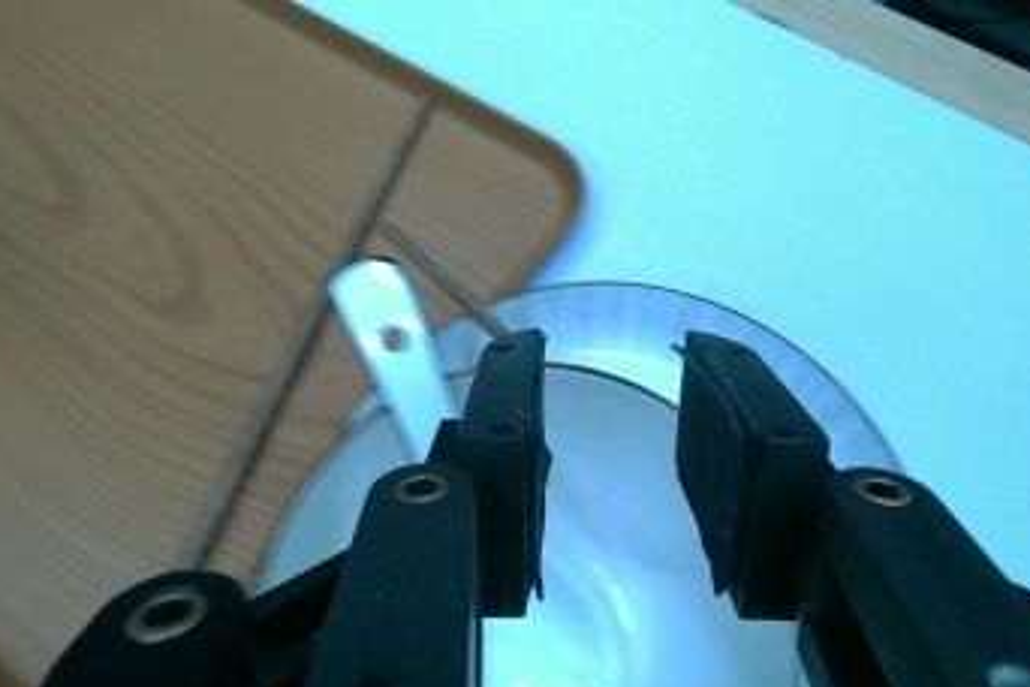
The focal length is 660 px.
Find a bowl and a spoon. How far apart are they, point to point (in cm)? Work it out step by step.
Bowl: at (597, 601), depth: about 18.7 cm
Spoon: at (393, 363), depth: about 15.0 cm
Offset in the image plane: about 8.4 cm
Depth offset = 18.7 - 15.0 = 3.7 cm
Straight-line distance = sqrt(offset in the image plane^2 + depth offset^2) = sqrt(8.4^2 + 3.7^2) = 9.2 cm
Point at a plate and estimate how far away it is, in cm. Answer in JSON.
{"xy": [823, 393], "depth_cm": 21.4}
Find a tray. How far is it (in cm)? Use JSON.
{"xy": [100, 227], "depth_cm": 26.1}
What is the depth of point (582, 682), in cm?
17.7
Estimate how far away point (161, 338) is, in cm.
23.9
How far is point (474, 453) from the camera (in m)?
0.075
